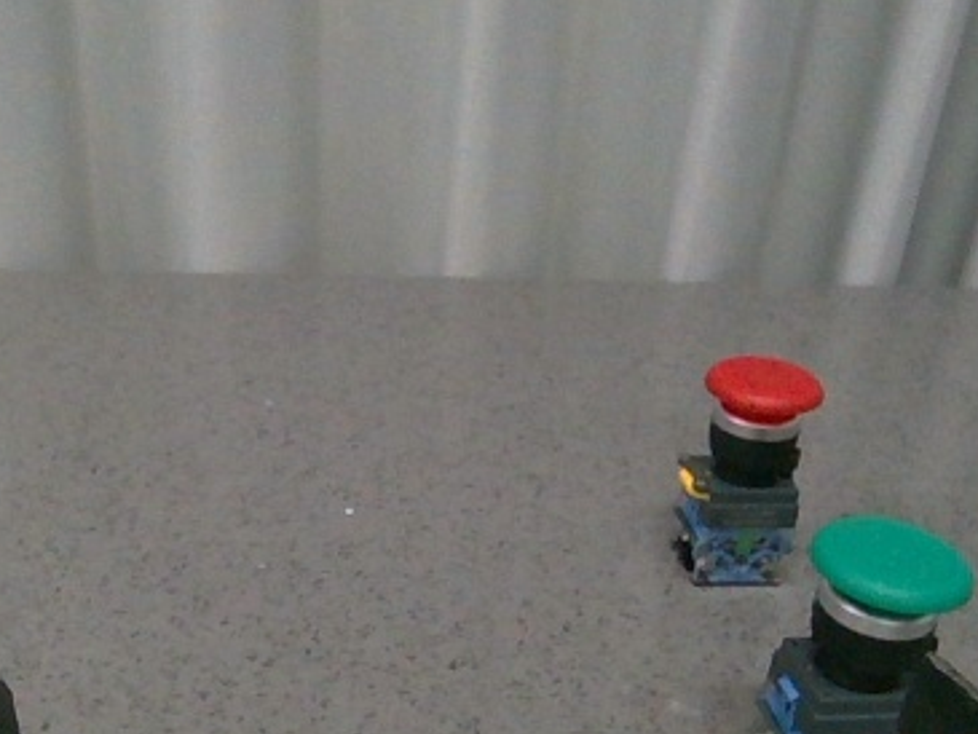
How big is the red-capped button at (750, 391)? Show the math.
Actual size ≈ 3.7 cm
Edges: (711, 391), (823, 391)
Size in pixels = 823 − 711 = 112 px
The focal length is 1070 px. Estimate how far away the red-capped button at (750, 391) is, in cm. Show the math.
Distance from the camera = focal length × actual size ÷ size in pixels = 1070 × 3.7 ÷ 112 = 35.3 cm
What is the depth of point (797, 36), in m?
0.628
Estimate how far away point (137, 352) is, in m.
0.572
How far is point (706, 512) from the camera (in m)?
0.375
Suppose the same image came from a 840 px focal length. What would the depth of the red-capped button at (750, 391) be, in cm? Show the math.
Distance from the camera = focal length × actual size ÷ size in pixels = 840 × 3.7 ÷ 112 = 27.8 cm
